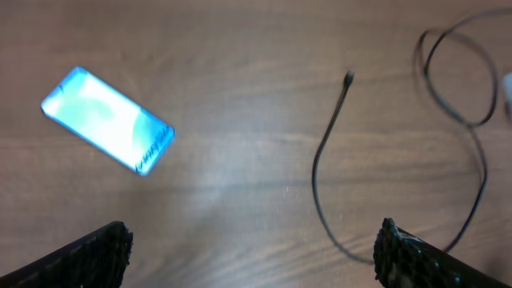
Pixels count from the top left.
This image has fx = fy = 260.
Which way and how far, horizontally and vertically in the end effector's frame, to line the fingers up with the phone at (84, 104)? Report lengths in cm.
The gripper should go 22.6 centimeters left and 2.9 centimeters down.
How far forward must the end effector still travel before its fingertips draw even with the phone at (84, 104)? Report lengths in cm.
25.5 centimeters from the fingertips.
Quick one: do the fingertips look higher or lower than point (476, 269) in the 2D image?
The fingertips are higher in the 2D image.
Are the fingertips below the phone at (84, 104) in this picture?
Yes.
